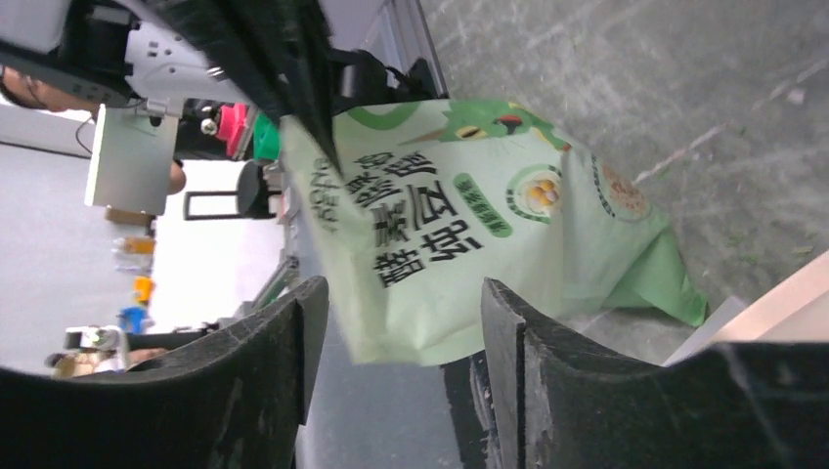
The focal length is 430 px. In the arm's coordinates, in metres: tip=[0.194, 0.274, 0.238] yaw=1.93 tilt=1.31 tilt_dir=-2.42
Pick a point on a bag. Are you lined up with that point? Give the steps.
Bag: pixel (470, 197)
Going straight down, the gripper lands at: (686, 312)
Offset right in the picture ~ -0.036 m
Offset up in the picture ~ 0.056 m
Picture right, in the arm's axes = (cos(yaw), sin(yaw)) = (cos(1.93), sin(1.93)) = (-0.352, 0.936)
Picture up, in the arm's axes = (-sin(yaw), cos(yaw)) = (-0.936, -0.352)
Move = offset right * picture right + offset up * picture up = -0.036 * (-0.352, 0.936) + 0.056 * (-0.936, -0.352) = (-0.040, -0.053) m
Goal = tip + move = (0.194, 0.274) + (-0.040, -0.053) = (0.154, 0.221) m
Distance to move = sqrt((-0.040)**2 + (-0.053)**2) = 0.066 m
Lined up (within 0.02 m)? 0.066 >= 0.02, so no
